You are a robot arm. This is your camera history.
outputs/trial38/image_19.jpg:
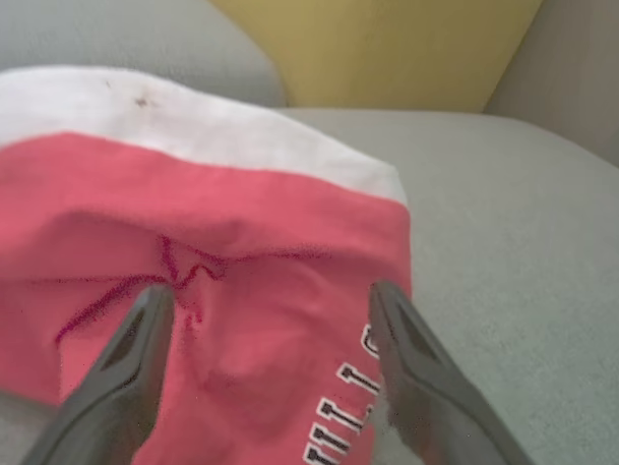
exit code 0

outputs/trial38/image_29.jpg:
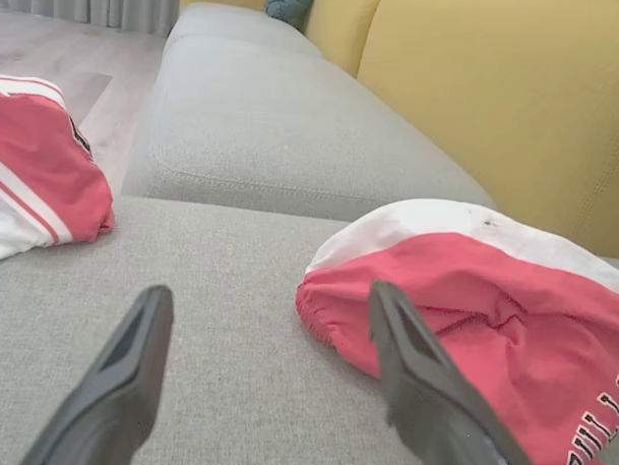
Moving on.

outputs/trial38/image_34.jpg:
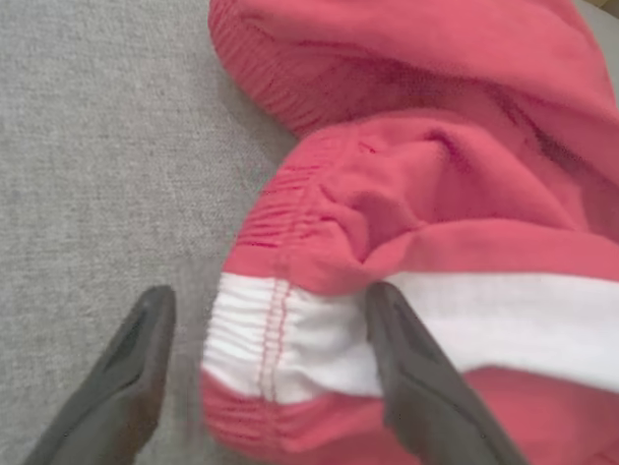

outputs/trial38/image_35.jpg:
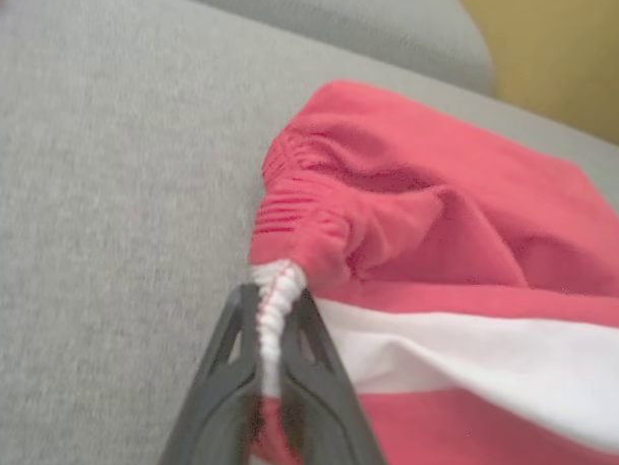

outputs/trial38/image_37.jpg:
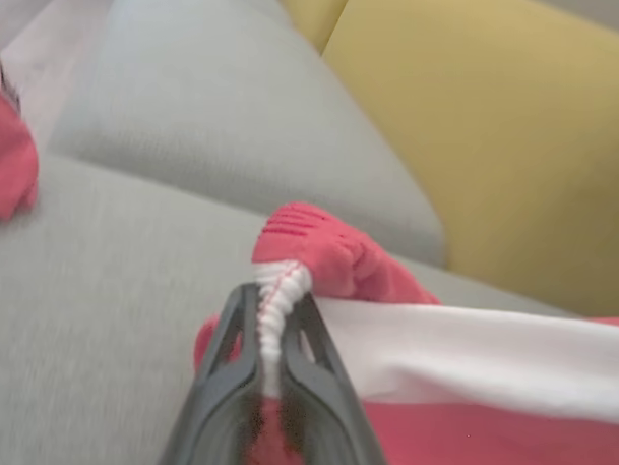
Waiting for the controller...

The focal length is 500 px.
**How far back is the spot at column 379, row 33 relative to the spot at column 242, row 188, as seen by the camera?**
approximately 69.2 cm

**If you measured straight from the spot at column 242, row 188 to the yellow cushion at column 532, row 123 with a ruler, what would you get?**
approximately 44.6 cm

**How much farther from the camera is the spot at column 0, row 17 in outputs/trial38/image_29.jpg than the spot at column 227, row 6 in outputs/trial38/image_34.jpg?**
278.7 cm

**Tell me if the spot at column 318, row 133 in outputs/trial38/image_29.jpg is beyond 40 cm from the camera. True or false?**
true

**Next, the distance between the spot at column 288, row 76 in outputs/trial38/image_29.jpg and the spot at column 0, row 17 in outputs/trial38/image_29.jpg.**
approximately 275.5 cm

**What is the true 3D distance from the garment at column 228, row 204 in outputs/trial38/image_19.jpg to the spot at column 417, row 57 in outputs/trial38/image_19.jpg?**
approximately 57.6 cm

